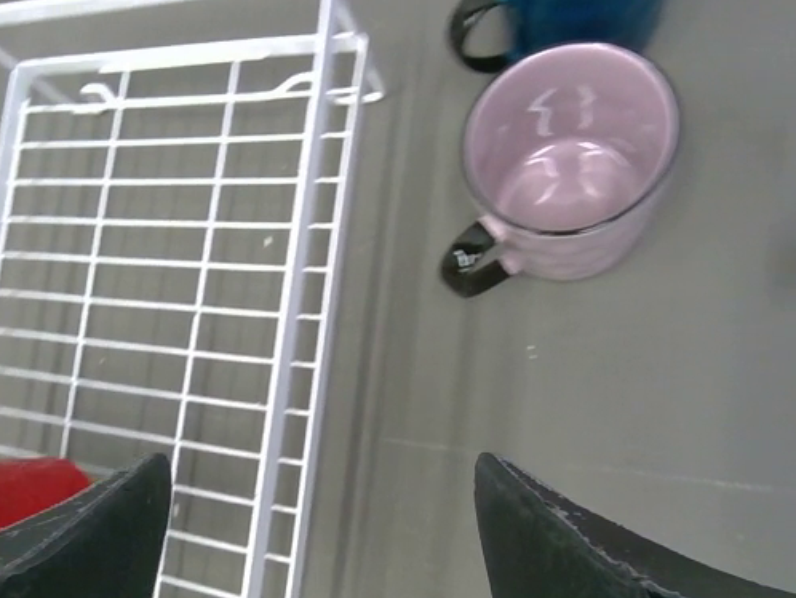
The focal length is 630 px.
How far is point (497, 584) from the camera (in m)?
0.128
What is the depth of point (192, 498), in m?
0.407
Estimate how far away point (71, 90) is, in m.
0.485
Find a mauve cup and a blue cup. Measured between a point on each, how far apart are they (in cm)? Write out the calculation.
Mauve cup: pixel (569, 144), depth ≈ 34.5 cm
Blue cup: pixel (549, 19), depth ≈ 29.9 cm
Difference in the image plane ≈ 5.1 cm
Depth difference = 34.5 - 29.9 = 4.6 cm
Straight-line distance = √(difference in the image plane² + depth difference²) = √(5.1² + 4.6²) = 6.9 cm
